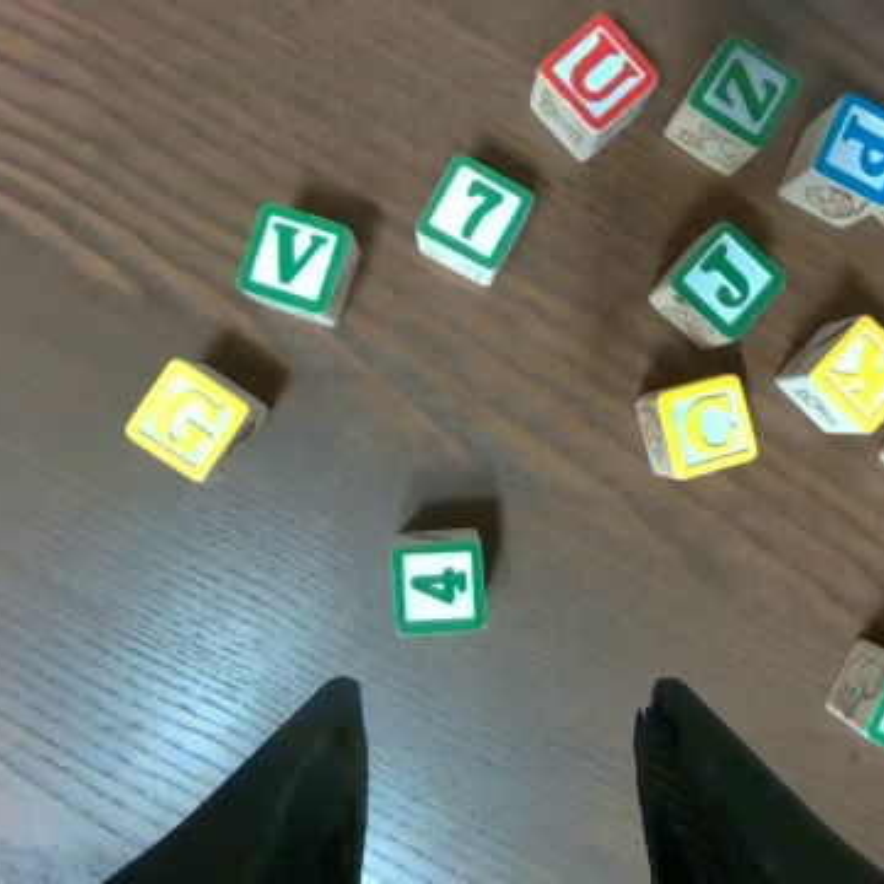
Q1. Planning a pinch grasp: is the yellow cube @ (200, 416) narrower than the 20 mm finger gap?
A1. Nope.

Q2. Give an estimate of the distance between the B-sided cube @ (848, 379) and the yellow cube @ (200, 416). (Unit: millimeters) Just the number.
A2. 217

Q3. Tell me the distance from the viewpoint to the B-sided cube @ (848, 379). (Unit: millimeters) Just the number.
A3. 271

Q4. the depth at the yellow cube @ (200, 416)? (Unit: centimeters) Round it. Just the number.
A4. 26

